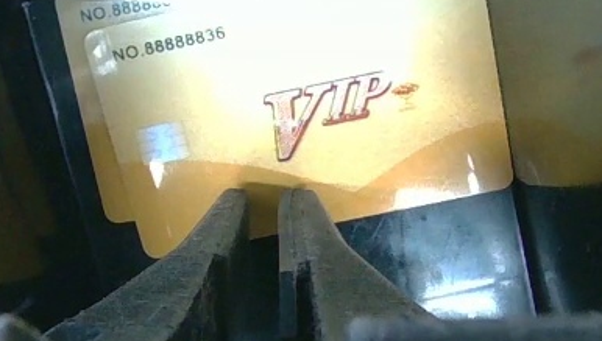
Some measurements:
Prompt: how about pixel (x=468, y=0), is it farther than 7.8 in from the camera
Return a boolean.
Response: False

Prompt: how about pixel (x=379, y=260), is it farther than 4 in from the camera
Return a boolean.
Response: True

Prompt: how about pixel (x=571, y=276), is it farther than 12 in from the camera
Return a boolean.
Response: False

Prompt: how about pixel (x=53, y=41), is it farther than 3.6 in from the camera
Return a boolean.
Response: True

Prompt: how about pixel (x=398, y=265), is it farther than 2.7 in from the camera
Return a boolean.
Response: True

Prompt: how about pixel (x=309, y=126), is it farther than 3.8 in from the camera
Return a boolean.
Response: True

